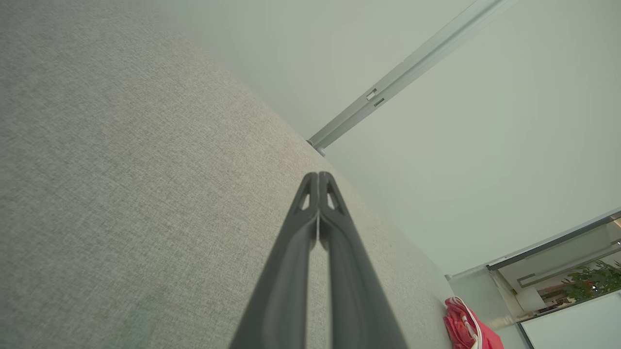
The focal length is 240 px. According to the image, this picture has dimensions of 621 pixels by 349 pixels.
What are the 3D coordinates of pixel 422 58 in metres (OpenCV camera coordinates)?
(0.305, -0.295, 0.636)

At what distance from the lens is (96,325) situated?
0.405 feet

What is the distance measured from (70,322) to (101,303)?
0.61 inches

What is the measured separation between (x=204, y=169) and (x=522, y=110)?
884 millimetres

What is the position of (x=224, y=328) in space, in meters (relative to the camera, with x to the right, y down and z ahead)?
(-0.062, 0.118, 0.168)

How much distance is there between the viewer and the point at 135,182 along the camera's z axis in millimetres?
176

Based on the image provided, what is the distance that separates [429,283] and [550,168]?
0.68 m

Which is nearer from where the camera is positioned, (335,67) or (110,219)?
(110,219)

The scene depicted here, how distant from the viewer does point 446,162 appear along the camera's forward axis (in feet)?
2.67

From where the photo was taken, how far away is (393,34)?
60.5 centimetres

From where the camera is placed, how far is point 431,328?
0.39 m

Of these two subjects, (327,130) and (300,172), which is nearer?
(300,172)

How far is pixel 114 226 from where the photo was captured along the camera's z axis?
0.15 m

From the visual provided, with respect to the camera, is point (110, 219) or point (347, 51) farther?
point (347, 51)

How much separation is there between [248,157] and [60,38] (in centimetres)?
19.9

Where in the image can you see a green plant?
(594, 281)

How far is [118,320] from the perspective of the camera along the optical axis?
131 mm

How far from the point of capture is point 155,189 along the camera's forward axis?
18.4cm
